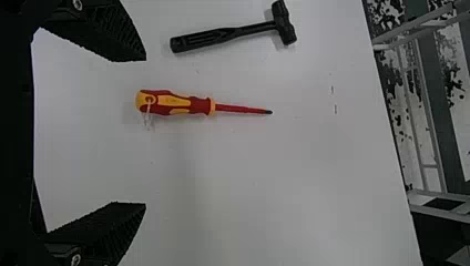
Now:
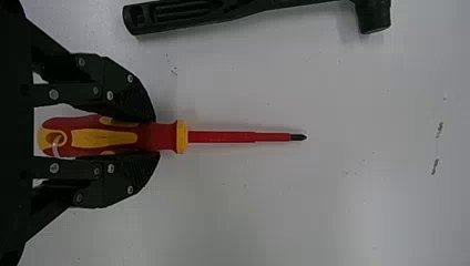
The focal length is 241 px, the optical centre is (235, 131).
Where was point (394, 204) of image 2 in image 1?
[322, 132]
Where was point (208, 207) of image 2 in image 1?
[229, 148]
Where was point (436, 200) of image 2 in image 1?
[341, 126]
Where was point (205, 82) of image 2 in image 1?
[214, 76]
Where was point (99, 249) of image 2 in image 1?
[169, 186]
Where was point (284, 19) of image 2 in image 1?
[247, 41]
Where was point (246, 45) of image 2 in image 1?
[232, 55]
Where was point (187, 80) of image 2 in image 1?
[205, 76]
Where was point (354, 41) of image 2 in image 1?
[282, 49]
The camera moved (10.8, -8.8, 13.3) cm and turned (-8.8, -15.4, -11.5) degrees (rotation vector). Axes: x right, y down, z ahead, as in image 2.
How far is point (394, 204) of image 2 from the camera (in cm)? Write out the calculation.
Match in image 1: (322, 132)
Lens distortion: small
Corrected for the turn = (322, 132) rotated by (8.8, 15.4, 11.5) degrees = (407, 119)
Parallax in y = 119 - 204 = -85 px
Pixels from centre = 119 - 131 = -12 px
Depth = (focal length × move down - pixels from centre × move ahead) / parallax = (241 × (-8.8) - (-12) × 13.3) / (-85) = (-2120.8 - (-159.6)) / (-85) = -1961.2 / (-85) = 23.1 cm
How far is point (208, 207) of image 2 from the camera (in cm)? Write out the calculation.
Match in image 1: (229, 148)
Lens distortion: small
Corrected for the turn = (229, 148) rotated by (8.8, 15.4, 11.5) degrees = (295, 116)
Parallax in y = 116 - 207 = -91 px
Pixels from centre = 116 - 131 = -15 px
Depth = (focal length × move down - pixels from centre × move ahead) / parallax = (241 × (-8.8) - (-15) × 13.3) / (-91) = (-2120.8 - (-199.5)) / (-91) = -1921.3 / (-91) = 21.1 cm
